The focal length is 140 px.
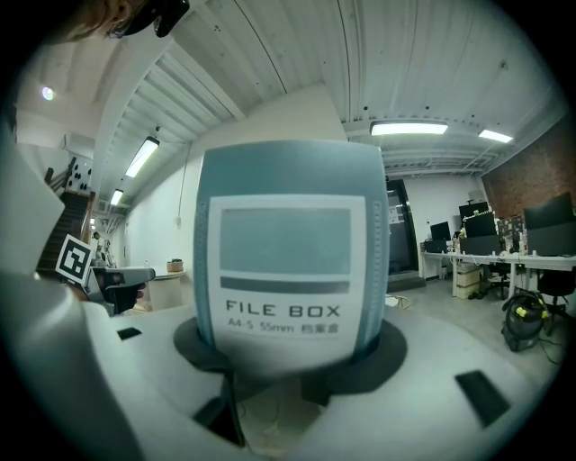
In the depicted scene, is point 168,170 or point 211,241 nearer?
point 211,241

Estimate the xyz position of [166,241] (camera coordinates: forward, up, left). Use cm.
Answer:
(145.4, -17.0, 163.3)

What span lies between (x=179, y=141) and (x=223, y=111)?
2.837 feet

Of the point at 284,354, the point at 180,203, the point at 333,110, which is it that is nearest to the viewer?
the point at 284,354

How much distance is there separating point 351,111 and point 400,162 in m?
1.969

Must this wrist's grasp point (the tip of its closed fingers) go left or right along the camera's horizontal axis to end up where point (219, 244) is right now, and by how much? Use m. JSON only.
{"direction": "left", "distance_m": 0.025}

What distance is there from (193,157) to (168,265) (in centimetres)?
139.0

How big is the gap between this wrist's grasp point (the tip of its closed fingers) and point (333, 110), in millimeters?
1406

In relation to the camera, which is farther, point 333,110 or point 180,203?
point 180,203

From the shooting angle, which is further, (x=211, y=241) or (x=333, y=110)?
(x=333, y=110)

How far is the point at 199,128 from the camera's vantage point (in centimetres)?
138.7

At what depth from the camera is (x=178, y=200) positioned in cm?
143.9

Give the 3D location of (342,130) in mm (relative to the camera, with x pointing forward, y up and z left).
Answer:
(875, 769, -422)

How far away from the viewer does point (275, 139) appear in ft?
3.465

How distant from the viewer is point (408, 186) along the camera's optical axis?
2.662m

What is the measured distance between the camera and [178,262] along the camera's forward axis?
104.3 centimetres

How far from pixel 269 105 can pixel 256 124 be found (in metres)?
0.289

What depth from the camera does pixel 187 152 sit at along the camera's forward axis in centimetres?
154.2

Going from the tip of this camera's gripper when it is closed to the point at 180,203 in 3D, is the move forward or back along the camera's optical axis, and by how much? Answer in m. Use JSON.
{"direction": "forward", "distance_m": 1.306}

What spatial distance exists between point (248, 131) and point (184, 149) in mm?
1247

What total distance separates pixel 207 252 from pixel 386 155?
3017 millimetres

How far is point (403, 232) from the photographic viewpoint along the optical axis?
2.722 meters

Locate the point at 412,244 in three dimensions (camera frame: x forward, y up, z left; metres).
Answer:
(2.619, -0.376, -3.045)

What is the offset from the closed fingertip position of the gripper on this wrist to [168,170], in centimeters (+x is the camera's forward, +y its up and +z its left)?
(158.6, 101.0, 194.3)

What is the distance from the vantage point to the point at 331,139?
896mm

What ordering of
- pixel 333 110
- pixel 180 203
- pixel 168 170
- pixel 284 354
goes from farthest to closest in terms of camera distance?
pixel 168 170
pixel 180 203
pixel 333 110
pixel 284 354

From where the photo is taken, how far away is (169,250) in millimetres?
1404
